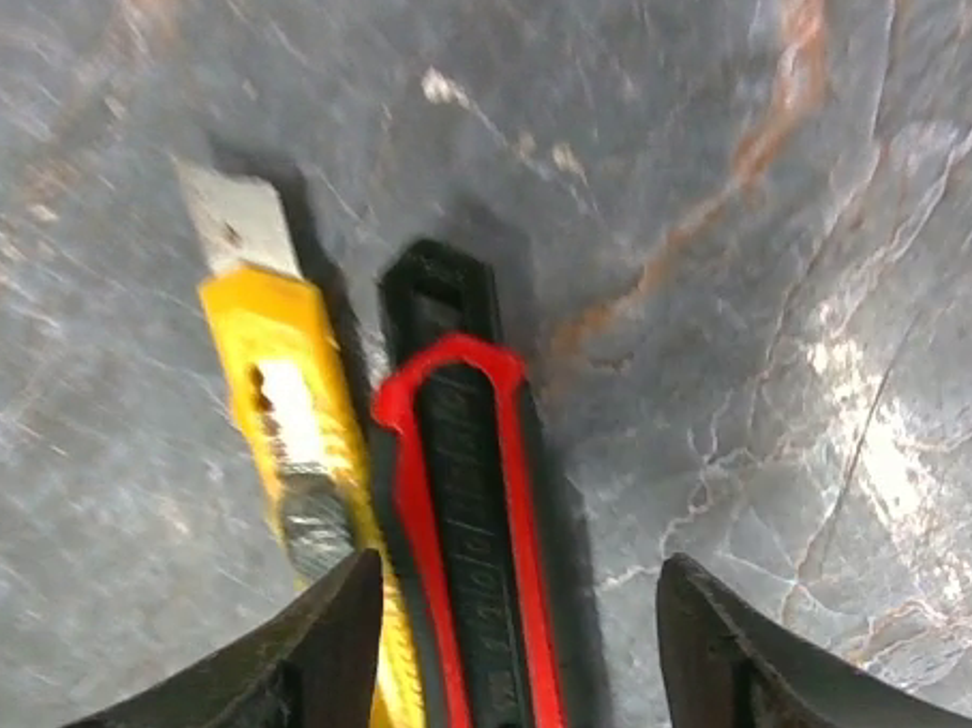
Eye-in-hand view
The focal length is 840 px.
- tool tip to the red-and-black utility knife located at (489, 645), distance please
Give it in cm. No need to be exact. Format: JSON
- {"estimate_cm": 2}
